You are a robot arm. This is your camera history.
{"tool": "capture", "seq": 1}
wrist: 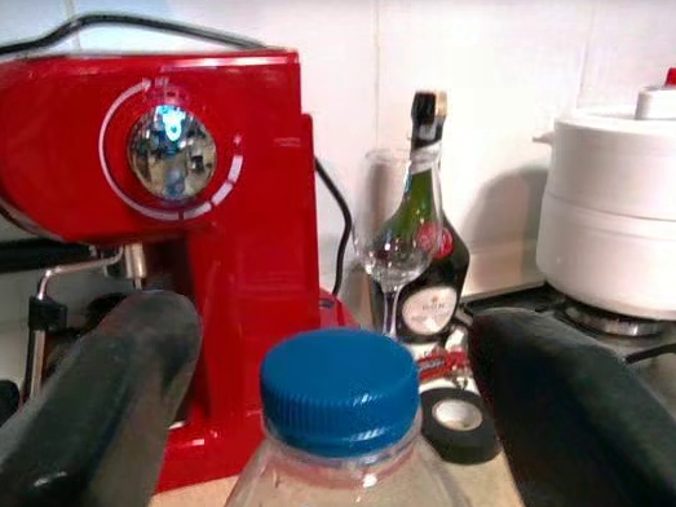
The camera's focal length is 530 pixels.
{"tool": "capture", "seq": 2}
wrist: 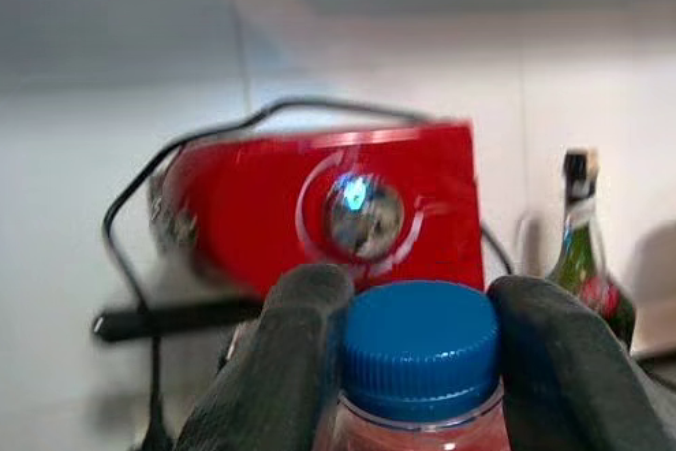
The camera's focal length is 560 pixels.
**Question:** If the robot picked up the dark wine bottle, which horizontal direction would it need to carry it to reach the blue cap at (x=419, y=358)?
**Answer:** left

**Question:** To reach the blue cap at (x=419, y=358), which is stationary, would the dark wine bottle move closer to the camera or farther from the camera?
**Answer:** closer

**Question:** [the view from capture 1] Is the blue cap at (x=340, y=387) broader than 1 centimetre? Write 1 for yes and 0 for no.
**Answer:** 1

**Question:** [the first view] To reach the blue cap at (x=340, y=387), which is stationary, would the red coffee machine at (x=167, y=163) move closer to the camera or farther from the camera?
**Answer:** closer

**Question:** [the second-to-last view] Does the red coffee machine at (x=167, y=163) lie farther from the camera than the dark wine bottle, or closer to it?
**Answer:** closer

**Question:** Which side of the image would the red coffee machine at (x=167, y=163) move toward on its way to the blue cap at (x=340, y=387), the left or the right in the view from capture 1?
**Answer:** right

